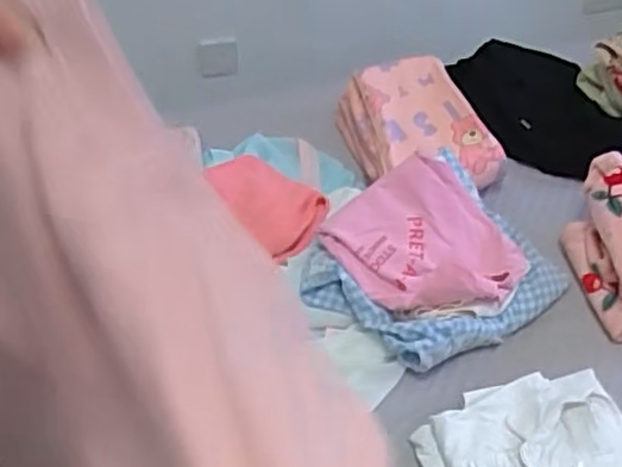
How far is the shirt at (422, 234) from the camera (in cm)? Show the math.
Endpoints: (387, 172), (493, 307)
Real span ≈ 22.7 cm
Apparent span = √((493 - 387)² + (307 - 172)²) = 172 px
Focal length ≈ 760 px
Distance from the camera = focal length × real span / apparent span = 760 × 22.7 / 172 = 100.3 cm
